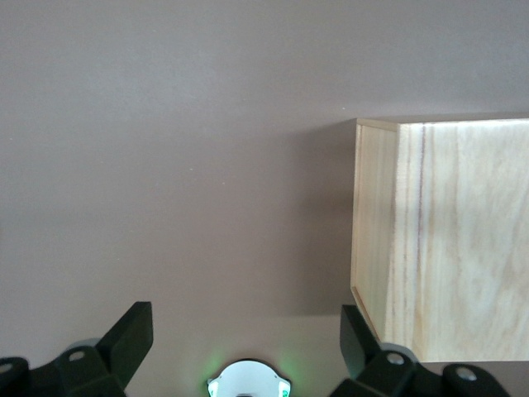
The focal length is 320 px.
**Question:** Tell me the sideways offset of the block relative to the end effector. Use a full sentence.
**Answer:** I need to move sideways to line up with the block, and the move is 0.239 meters right.

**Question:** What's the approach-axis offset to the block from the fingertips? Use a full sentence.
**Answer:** Looking down the gripper's axis, the fingertips are behind the block by 0.255 meters.

